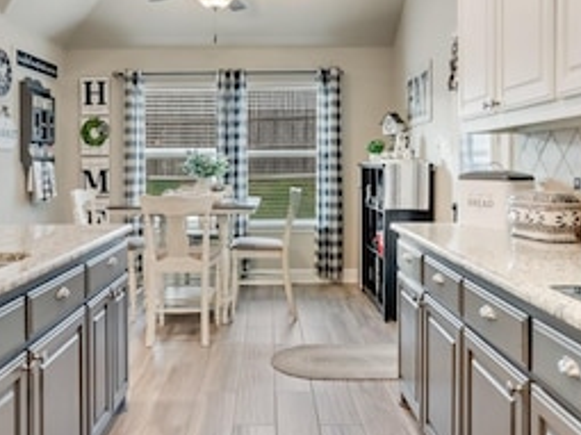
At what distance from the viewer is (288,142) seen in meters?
6.39

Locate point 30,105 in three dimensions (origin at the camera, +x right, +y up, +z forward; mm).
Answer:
(-2208, 959, 4998)

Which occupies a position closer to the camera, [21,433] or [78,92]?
[21,433]

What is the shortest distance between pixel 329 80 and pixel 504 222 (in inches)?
151

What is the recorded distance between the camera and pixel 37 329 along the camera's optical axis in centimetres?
183

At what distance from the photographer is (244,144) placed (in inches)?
247

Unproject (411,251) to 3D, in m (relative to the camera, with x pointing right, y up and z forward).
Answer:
(0.52, -0.14, 2.67)

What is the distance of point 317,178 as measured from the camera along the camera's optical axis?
635cm

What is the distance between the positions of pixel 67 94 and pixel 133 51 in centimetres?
81

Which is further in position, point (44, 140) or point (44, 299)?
point (44, 140)

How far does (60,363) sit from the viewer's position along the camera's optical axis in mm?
2010

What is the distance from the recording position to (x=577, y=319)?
48.8 inches

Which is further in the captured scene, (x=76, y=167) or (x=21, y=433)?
(x=76, y=167)

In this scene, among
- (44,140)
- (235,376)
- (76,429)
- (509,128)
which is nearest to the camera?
(76,429)

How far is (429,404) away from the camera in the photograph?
2.46m

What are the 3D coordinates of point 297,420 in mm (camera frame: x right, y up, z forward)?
(27, -945, 2937)

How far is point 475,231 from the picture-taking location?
2668mm

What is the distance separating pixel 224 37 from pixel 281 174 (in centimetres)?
155

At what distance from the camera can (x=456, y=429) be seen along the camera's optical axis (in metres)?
2.06

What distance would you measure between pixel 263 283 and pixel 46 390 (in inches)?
164

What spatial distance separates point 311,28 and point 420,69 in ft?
4.79

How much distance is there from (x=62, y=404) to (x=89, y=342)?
34 cm

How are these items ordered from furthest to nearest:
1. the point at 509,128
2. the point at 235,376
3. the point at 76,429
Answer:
the point at 235,376 > the point at 509,128 > the point at 76,429
